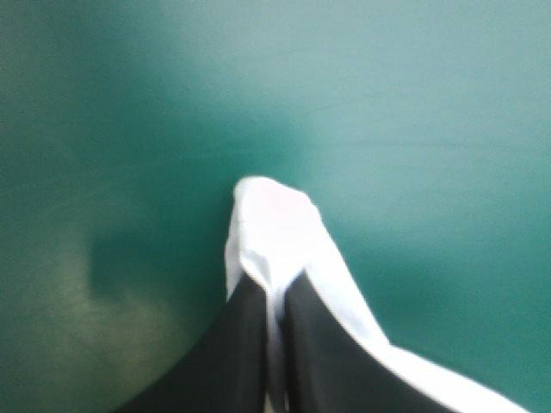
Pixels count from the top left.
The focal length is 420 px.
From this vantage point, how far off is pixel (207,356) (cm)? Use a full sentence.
The depth of pixel (207,356) is 7.4 centimeters.
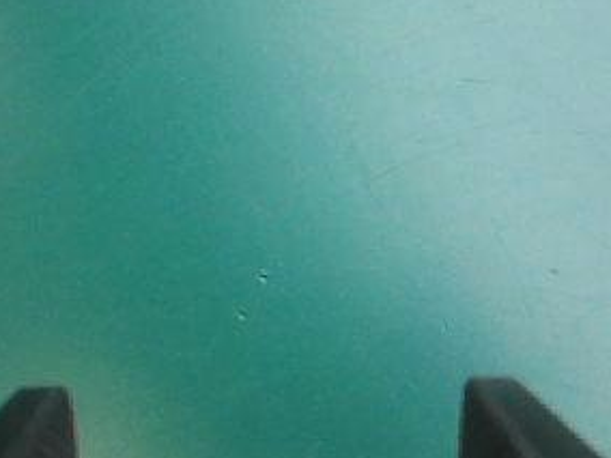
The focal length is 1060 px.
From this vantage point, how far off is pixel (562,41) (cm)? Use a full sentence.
The depth of pixel (562,41) is 33.5 centimeters.
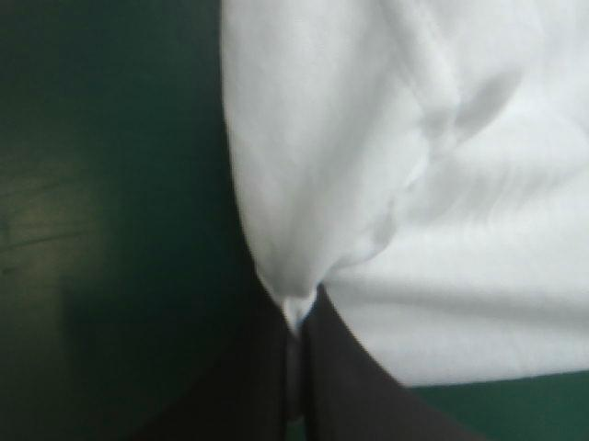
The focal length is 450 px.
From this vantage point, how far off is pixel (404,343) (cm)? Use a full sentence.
The depth of pixel (404,343) is 12.8 centimeters.
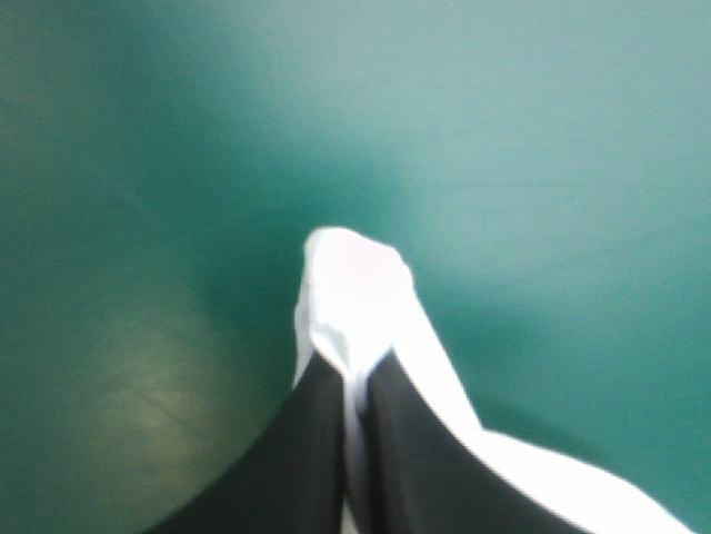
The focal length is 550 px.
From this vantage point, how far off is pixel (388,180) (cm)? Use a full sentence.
The depth of pixel (388,180) is 16.5 centimeters.
